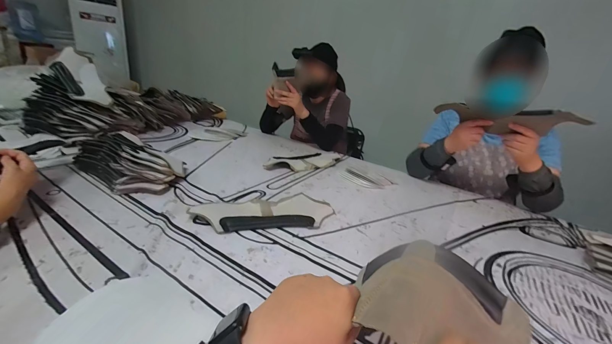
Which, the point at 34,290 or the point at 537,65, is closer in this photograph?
the point at 34,290

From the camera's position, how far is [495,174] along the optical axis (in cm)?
103.0

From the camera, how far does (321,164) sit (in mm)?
1134

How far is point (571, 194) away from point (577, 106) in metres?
0.569

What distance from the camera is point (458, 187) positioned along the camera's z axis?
1094 millimetres

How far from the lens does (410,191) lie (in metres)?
0.986

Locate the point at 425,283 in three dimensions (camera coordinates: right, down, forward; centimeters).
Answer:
(11.0, 10.3, 25.7)

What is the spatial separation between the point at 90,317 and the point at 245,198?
447 millimetres

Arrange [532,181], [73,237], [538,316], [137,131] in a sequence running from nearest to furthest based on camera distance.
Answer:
[538,316] → [73,237] → [532,181] → [137,131]

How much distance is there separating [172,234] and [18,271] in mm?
246

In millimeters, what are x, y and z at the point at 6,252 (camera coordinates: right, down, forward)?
(-546, 146, 507)

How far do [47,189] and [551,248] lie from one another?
4.384 feet

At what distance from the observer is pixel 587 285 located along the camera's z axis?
24.53 inches

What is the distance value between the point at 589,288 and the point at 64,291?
3.412 ft

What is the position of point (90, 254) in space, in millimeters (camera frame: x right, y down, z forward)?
(-425, 163, 549)

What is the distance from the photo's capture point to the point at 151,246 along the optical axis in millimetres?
575

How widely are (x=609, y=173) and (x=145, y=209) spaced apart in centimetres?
242.5

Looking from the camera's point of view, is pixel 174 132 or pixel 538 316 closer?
pixel 538 316

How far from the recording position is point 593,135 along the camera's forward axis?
1.699 m

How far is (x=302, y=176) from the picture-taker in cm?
101.9

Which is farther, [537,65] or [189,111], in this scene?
[189,111]

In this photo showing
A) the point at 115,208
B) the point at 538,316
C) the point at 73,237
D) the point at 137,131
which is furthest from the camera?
the point at 137,131

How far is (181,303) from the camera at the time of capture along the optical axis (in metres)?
0.451
